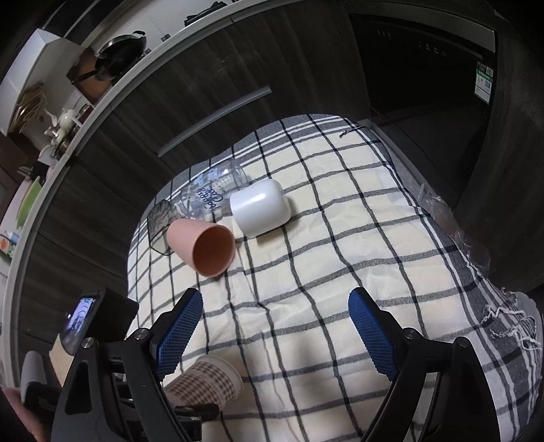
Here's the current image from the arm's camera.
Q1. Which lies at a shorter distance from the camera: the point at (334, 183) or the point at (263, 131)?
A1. the point at (334, 183)

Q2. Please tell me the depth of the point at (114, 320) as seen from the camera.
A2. about 9.0 cm

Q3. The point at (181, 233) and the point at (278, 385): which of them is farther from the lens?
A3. the point at (181, 233)

